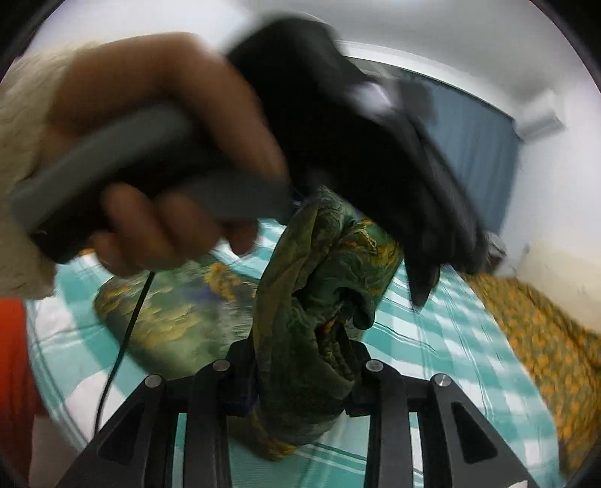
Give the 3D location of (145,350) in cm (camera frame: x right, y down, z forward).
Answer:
(-19.3, 11.7, 23.8)

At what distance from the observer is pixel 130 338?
24.4cm

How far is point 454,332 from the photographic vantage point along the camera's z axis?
55.2cm

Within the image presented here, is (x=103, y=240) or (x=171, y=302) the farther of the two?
(x=171, y=302)

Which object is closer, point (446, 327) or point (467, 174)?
point (446, 327)

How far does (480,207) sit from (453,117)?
3.422 feet

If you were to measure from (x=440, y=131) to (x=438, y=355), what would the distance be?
95.68 inches

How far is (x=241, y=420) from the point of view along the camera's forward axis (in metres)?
0.199

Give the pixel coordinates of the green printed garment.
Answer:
(311, 300)

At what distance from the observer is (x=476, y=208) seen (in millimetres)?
1946

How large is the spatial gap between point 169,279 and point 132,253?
1.181ft

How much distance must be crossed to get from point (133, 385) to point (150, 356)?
0.157ft

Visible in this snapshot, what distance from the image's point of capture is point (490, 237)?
1.766 meters

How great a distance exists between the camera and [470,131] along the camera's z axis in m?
1.698

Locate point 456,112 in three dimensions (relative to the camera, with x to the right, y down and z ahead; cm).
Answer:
(176.8, -160.8, 167.3)

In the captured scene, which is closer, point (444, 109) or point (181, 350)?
point (181, 350)

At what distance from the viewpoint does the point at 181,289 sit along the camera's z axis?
364 millimetres

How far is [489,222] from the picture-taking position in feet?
6.328
